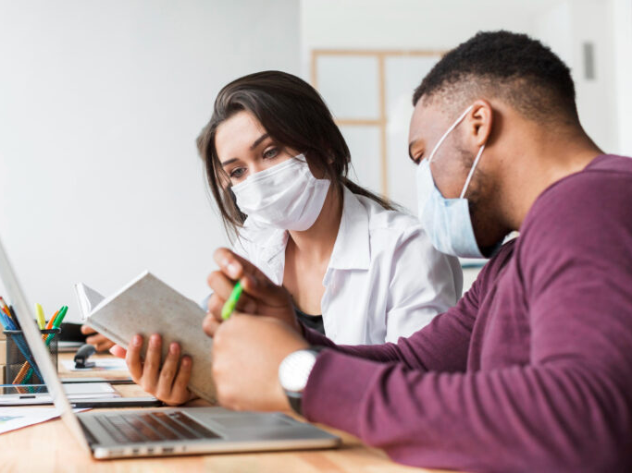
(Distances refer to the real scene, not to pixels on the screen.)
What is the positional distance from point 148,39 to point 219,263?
8.26 feet

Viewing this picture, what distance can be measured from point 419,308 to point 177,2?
2.25 metres

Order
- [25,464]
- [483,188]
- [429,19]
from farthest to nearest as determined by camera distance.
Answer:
[429,19] → [483,188] → [25,464]

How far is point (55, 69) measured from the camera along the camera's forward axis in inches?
122

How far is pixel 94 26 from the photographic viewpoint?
312cm

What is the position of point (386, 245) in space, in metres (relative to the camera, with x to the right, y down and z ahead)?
(0.17, 0.02, 1.64)

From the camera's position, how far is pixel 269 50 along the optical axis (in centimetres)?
323

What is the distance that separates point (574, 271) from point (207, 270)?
263cm

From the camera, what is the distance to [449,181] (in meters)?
1.01

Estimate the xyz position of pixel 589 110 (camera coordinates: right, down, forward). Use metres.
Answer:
(2.58, -1.19, 6.56)

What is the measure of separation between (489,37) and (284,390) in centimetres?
61

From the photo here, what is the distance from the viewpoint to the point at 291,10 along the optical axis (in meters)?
3.25

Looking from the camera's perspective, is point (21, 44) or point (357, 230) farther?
point (21, 44)

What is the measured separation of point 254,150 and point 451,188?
2.55 feet

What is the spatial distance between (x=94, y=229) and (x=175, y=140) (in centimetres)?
53

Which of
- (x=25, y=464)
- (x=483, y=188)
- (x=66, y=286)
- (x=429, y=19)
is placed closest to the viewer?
(x=25, y=464)

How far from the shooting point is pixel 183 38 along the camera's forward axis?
319 centimetres

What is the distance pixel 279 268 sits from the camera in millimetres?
1865

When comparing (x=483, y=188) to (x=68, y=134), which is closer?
(x=483, y=188)

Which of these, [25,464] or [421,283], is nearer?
[25,464]

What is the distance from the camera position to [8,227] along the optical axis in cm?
301

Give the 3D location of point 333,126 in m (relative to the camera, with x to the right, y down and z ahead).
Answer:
(0.05, -0.29, 1.81)

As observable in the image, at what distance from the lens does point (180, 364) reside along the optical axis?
1.03 m
